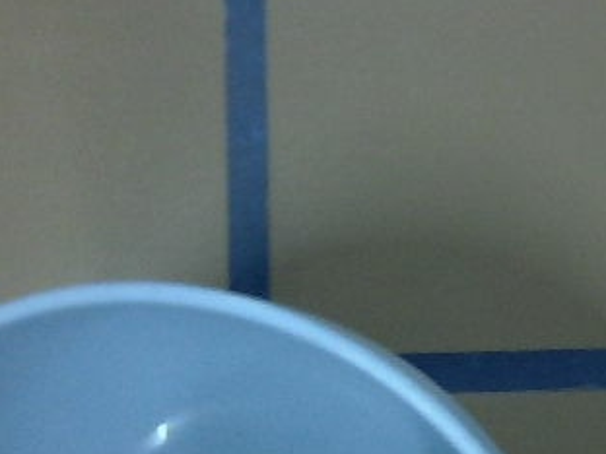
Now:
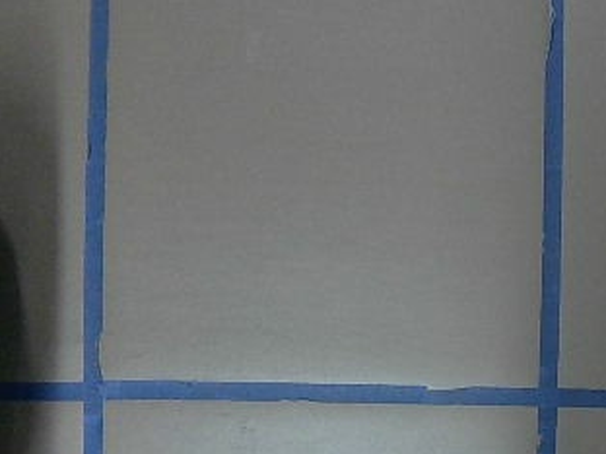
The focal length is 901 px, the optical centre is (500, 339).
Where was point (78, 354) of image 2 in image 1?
out of view
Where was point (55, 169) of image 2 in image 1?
out of view
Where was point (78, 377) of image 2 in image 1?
out of view
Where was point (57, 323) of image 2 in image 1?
out of view
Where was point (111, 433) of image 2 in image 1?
out of view
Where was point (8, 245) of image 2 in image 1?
out of view
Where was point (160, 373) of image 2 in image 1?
out of view
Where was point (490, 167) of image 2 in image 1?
out of view
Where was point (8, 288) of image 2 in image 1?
out of view
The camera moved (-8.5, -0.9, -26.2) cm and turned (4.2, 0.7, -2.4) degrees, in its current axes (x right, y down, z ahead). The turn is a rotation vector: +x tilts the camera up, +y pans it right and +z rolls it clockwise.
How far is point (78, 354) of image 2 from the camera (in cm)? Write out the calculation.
Same point in image 1: out of view, so can't triangulate
Depth by eye ≈ 48.0 cm
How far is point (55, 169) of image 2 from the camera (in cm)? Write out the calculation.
Same point in image 1: out of view, so can't triangulate
Depth by eye ≈ 48.0 cm
